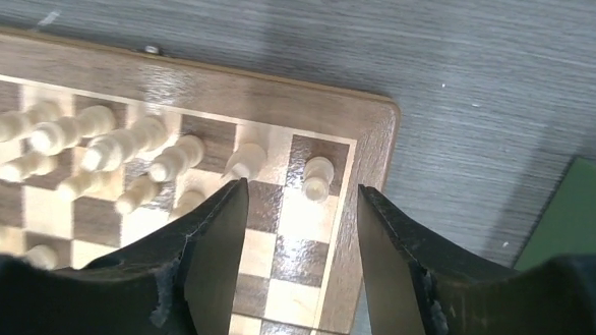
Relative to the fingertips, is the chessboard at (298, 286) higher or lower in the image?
Lower
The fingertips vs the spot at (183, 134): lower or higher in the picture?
Lower
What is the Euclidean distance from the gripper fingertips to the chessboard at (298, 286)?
About 10.7 centimeters
